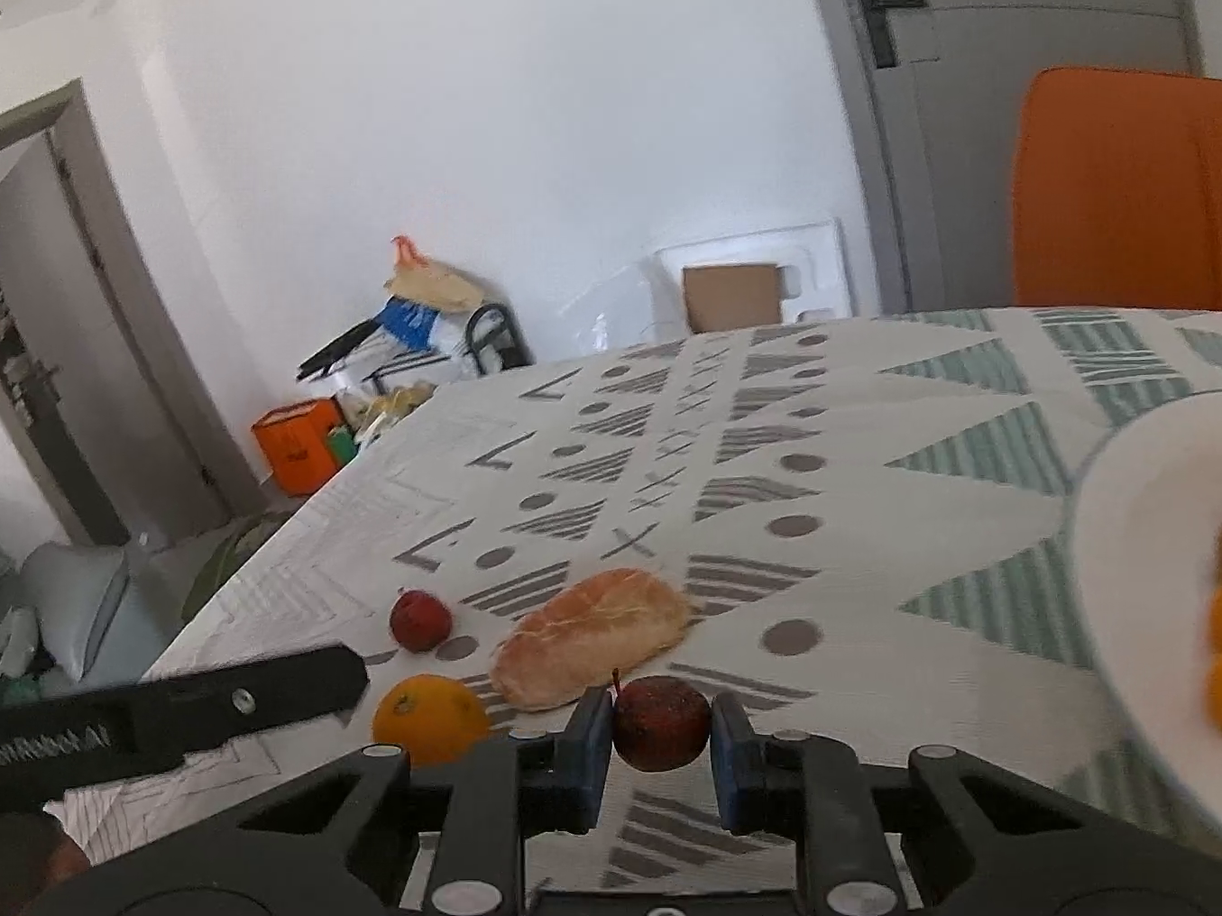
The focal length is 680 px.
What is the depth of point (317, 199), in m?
1.686
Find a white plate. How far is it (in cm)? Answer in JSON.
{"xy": [1125, 526], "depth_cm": 16.3}
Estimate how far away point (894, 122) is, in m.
1.203
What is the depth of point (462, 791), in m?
0.079
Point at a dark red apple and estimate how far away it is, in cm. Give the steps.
Position in the image: (661, 722)
Edge pixels: (655, 772), (664, 675)
Apparent size = sqrt((664 - 655)^2 + (772 - 675)^2) = 97 px
True size ≈ 1.9 cm
Depth = focal length * true size / apparent size = 680 * 1.9 / 97 = 13.3 cm
